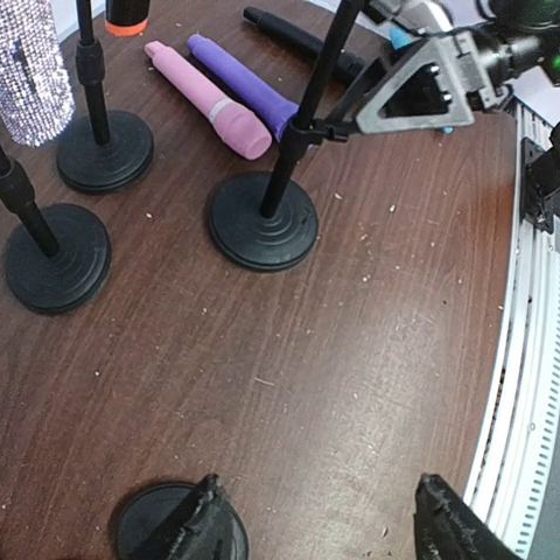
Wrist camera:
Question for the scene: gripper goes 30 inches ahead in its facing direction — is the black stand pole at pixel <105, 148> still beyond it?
no
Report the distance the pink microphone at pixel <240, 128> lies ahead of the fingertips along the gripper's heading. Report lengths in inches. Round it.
14 inches in the pointing direction.
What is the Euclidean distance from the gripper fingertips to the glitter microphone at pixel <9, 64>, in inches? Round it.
It's 7 inches.
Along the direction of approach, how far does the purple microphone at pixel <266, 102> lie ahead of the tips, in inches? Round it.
16 inches more.
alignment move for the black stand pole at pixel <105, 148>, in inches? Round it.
Translate 9 inches to the left and 3 inches up.
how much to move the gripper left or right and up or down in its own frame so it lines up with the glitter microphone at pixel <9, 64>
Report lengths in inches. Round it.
The sideways and vertical offset from the gripper's axis to the glitter microphone at pixel <9, 64> is 5 inches to the left and 5 inches up.
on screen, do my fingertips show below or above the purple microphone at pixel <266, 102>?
In the photo, the fingertips are below the purple microphone at pixel <266, 102>.
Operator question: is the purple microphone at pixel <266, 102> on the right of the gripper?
no
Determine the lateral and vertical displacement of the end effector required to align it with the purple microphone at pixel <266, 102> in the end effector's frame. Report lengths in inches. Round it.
To center the purple microphone at pixel <266, 102> on the tool axis, the gripper moves 3 inches to the left and 5 inches up.
